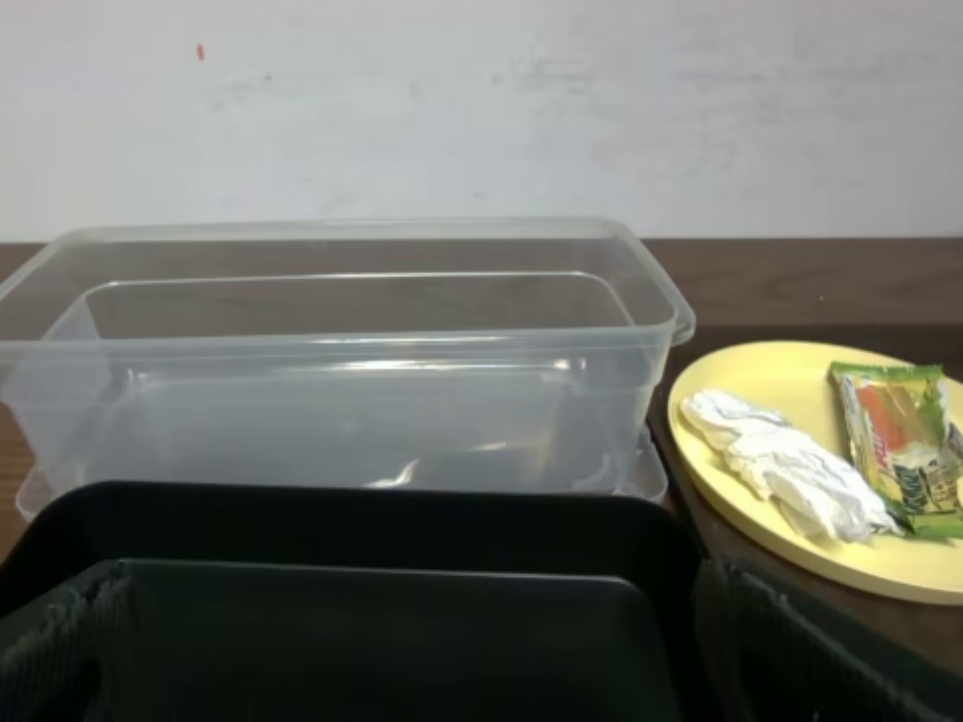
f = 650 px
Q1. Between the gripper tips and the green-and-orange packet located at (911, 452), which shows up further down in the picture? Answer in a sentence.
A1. In the picture, the gripper tips appear further down.

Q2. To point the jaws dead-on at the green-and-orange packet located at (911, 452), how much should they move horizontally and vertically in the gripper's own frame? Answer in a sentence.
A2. To center the green-and-orange packet located at (911, 452) on the tool axis, the gripper moves 25.9 centimeters right and 11.7 centimeters down.

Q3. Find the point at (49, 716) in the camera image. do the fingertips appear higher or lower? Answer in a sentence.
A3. The fingertips are higher in the camera image.

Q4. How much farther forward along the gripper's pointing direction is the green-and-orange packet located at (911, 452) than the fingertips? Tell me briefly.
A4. About 21.0 centimeters, forward only.

